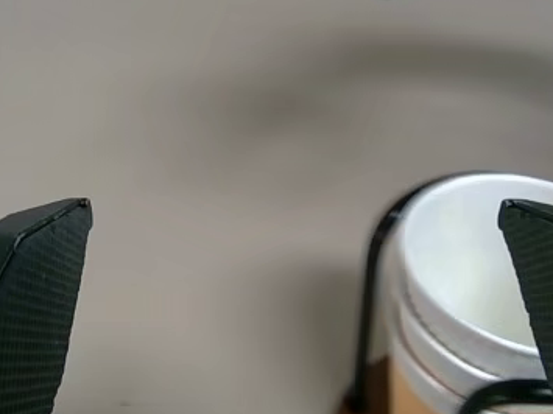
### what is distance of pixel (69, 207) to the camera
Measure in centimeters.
It's about 9.4 centimeters away.

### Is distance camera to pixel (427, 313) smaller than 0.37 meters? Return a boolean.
True

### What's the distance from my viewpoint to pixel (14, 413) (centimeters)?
It's roughly 7.1 centimeters from the lens.

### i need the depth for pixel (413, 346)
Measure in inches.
7.9 inches from the camera.

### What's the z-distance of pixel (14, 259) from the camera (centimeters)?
Around 7.1 centimeters.

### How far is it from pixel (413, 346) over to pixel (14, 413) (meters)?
Straight line: 0.150 meters.

